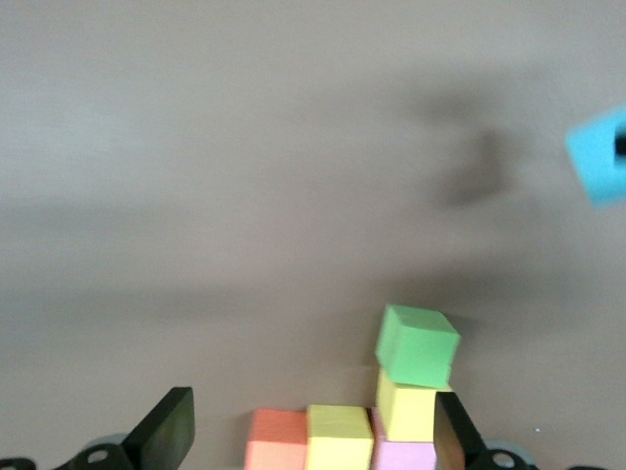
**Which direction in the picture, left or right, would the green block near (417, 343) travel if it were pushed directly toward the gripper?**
Left

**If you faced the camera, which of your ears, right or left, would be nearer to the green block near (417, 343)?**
Left

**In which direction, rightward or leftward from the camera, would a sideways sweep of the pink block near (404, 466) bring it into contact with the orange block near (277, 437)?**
Leftward

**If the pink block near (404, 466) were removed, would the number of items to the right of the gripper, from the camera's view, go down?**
Yes

